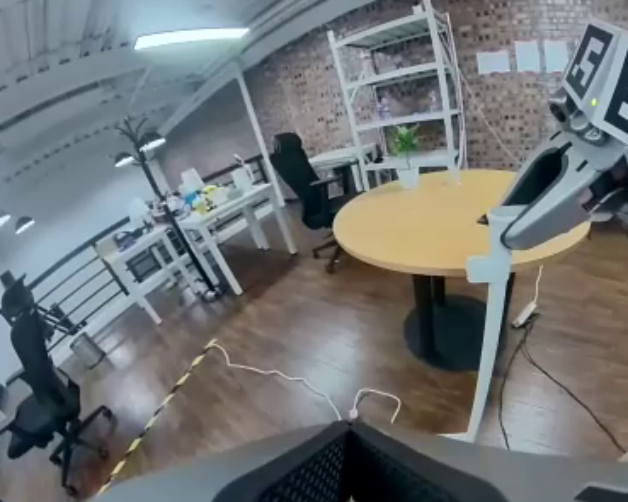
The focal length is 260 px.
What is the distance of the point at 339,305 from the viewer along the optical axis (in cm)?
173.8

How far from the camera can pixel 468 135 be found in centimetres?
237.1

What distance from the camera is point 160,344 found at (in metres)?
1.971

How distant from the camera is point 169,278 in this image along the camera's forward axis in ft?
10.068

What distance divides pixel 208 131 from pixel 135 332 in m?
4.455

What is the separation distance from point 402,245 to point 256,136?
4.382 m

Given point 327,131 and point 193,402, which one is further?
point 327,131

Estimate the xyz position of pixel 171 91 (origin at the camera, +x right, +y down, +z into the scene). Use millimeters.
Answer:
(-2866, -3219, 4526)

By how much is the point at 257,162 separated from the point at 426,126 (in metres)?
2.890

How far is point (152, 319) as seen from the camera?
2.432 m

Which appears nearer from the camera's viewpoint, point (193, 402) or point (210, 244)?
point (193, 402)

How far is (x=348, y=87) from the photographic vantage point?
235.5 centimetres

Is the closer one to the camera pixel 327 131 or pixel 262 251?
pixel 262 251

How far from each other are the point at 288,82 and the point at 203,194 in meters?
2.176

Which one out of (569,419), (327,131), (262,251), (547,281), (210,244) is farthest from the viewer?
(327,131)

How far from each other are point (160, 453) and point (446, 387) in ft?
5.061

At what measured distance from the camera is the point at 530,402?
72.9 centimetres

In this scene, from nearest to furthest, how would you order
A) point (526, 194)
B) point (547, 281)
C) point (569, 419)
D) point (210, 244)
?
point (526, 194)
point (569, 419)
point (547, 281)
point (210, 244)

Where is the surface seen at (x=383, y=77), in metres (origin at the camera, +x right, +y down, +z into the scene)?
(0.580, -1.588, 2.078)

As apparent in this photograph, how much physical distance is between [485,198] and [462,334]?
0.739m

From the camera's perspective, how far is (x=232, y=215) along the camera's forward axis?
14.555 ft

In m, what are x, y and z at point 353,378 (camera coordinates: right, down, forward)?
(0.187, 0.641, 1.171)

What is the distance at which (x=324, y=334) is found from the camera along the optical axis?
1.523m
